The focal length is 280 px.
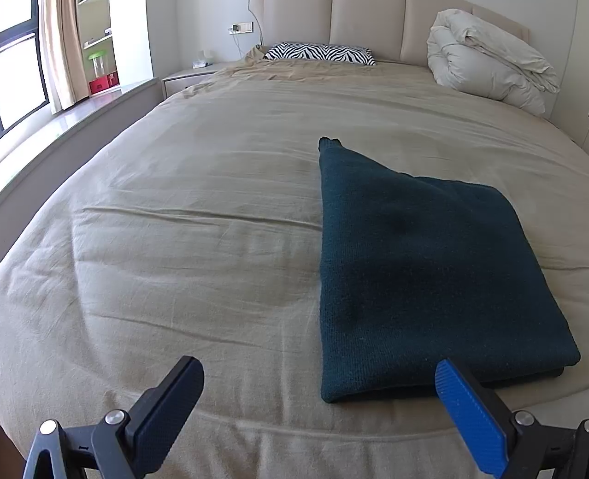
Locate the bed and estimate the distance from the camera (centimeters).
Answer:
[179, 241], 27.7 centimeters

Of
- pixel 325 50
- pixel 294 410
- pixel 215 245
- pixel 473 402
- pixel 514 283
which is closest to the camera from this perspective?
pixel 473 402

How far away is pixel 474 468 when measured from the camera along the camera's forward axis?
112 millimetres

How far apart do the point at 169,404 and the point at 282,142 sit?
0.429m

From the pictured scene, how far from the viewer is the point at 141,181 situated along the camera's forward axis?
37.7 centimetres

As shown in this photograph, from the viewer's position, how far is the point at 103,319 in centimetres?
20.9

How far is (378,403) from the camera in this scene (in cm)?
16.0

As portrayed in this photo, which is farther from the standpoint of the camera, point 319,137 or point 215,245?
point 319,137

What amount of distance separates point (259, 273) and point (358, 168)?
154mm

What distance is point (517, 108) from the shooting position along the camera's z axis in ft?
3.147

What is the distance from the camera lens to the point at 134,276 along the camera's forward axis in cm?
24.5

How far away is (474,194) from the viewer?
0.282 metres

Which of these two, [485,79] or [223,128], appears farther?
[485,79]

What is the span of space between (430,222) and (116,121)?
71.64 inches

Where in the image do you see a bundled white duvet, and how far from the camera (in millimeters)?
(488, 62), 870 millimeters

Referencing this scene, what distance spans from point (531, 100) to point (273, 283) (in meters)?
1.541

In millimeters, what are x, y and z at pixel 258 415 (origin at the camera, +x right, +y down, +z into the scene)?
(-26, 114, 158)

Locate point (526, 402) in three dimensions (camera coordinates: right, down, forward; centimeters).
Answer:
(18.4, 12.5, 13.8)

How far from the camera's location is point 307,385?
0.173m

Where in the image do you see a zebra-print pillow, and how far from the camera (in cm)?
(318, 53), 134.3 cm

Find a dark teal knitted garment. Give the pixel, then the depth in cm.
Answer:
[424, 274], 20.3 cm
